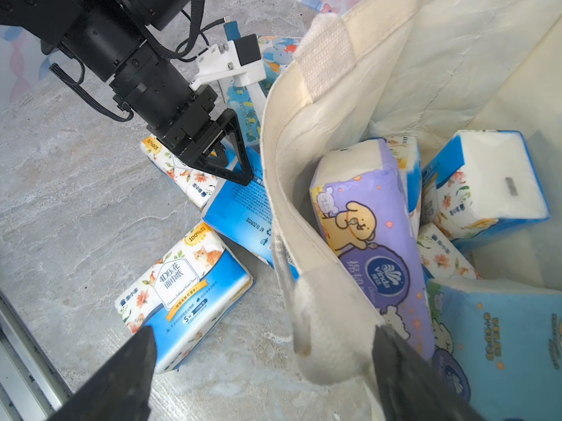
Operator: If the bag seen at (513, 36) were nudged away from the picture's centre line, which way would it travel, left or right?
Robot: right
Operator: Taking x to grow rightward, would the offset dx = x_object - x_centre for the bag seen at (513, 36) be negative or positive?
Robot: positive
